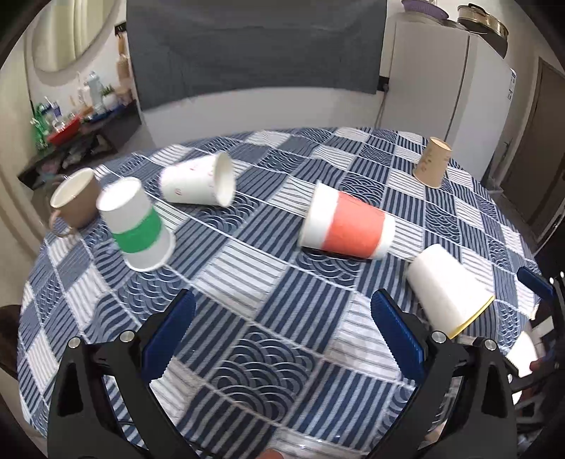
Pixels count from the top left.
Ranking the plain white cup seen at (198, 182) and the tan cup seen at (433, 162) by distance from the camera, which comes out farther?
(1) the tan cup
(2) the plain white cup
1
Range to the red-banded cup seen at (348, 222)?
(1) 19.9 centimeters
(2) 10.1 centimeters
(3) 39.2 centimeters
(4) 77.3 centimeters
1
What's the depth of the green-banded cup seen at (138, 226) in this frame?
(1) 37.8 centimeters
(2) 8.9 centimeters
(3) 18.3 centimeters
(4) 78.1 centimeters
3
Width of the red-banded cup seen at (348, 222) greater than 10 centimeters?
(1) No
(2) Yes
1
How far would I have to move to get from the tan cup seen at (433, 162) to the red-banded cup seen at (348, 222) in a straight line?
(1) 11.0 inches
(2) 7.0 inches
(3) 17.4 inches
1
